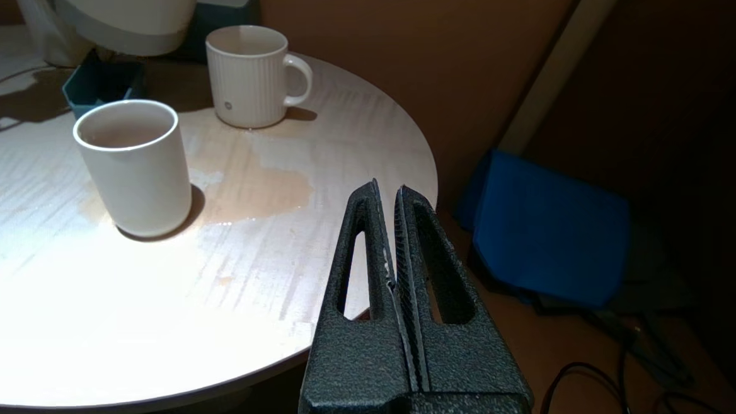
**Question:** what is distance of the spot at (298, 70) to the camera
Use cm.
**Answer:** 52.6 cm

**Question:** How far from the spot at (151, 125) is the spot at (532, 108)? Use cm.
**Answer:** 68.2 cm

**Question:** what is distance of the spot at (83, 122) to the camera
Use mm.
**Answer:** 313 mm

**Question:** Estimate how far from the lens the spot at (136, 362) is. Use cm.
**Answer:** 27.8 cm

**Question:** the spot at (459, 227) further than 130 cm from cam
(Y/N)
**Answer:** N

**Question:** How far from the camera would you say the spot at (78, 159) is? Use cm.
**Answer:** 42.7 cm

